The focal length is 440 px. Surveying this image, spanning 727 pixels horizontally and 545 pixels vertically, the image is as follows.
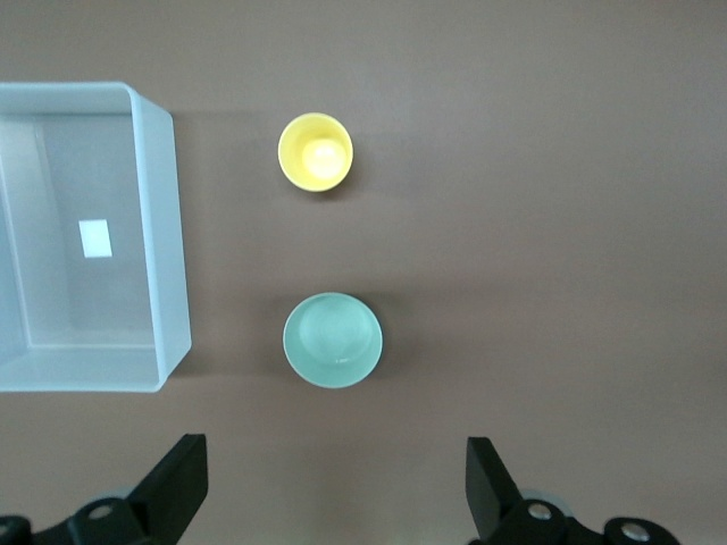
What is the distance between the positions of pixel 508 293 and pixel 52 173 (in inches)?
23.25

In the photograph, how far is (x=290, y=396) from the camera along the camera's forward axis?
0.60m

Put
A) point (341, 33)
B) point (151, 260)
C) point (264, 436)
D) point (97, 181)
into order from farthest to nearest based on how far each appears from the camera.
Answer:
1. point (264, 436)
2. point (97, 181)
3. point (341, 33)
4. point (151, 260)

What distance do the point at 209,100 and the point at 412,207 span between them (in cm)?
27.6

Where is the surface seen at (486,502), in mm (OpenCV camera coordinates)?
(34, 64, 123)

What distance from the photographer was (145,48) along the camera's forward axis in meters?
0.51

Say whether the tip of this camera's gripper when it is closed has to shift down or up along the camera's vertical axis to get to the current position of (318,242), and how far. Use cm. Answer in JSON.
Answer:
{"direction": "up", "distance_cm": 10.6}

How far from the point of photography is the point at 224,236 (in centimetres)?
55.5

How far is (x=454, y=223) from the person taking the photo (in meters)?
0.55

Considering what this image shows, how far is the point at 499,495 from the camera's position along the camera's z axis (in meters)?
0.11

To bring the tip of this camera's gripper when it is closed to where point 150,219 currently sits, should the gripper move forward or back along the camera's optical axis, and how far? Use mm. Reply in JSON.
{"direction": "forward", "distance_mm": 299}

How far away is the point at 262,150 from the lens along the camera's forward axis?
1.753 ft

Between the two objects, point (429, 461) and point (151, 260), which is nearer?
point (151, 260)

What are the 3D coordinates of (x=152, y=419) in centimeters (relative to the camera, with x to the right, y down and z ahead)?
(-29.7, 19.7, 60.6)

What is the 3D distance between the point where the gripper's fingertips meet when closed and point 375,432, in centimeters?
46.6

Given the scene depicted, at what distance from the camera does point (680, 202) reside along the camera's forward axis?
0.54m

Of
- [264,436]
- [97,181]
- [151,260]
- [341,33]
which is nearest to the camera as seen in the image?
[151,260]

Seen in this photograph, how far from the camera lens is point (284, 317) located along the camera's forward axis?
0.57 metres

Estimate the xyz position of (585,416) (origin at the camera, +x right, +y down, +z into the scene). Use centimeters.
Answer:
(29.8, 18.9, 59.6)

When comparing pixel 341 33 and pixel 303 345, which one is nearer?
pixel 341 33

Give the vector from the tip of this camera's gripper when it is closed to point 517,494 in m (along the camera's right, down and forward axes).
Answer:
(0.050, -0.005, -0.049)

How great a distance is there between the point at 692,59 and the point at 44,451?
0.98m

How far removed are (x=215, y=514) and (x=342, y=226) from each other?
1.504ft

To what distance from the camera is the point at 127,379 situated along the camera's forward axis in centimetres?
51.0

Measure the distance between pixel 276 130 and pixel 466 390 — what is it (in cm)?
41.4

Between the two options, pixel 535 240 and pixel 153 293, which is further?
pixel 535 240

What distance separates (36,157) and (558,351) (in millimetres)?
704
